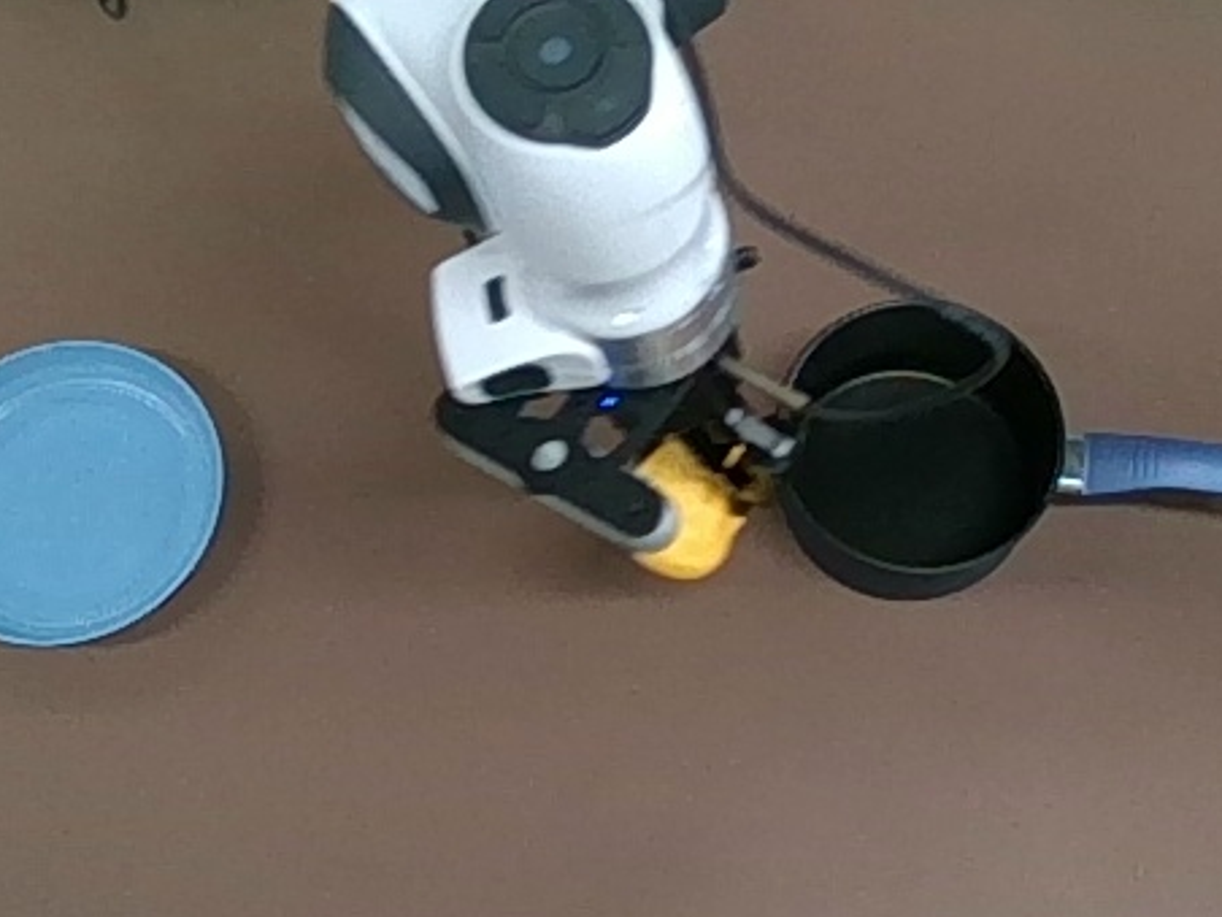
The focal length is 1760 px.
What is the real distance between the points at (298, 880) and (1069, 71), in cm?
73.6
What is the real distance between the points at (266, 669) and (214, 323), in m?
0.24
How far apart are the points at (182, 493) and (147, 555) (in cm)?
4.5
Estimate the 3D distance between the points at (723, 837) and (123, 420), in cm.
46.2
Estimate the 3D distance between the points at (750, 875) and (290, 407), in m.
0.42
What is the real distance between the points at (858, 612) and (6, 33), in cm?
70.8
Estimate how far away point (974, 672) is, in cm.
107.7
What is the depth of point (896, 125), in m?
1.20
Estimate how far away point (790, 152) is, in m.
1.19
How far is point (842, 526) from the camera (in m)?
1.10
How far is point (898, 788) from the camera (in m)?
1.05
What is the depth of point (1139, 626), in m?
1.08
